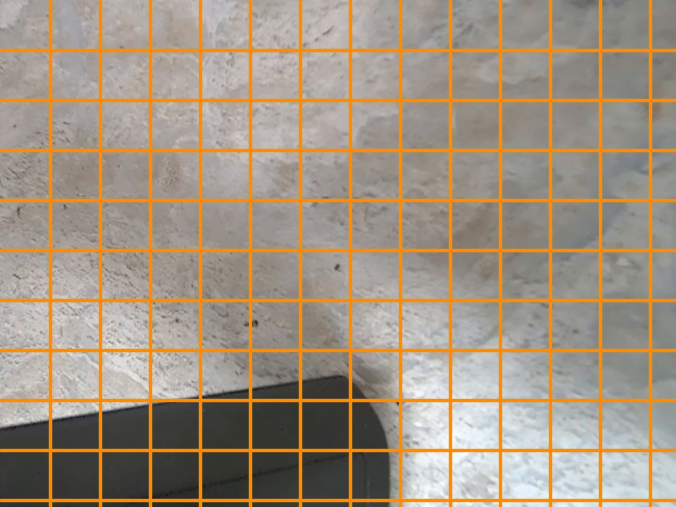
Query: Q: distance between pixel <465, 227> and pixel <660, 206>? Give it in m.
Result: 0.034
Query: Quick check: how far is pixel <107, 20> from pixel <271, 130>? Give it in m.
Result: 0.061
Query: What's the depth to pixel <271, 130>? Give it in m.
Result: 0.149
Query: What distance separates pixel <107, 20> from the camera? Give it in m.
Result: 0.160
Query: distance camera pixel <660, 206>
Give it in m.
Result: 0.128
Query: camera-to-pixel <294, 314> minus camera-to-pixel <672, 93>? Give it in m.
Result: 0.029
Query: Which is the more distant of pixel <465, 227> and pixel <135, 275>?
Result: pixel <135, 275>
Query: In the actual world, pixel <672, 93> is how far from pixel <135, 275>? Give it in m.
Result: 0.132
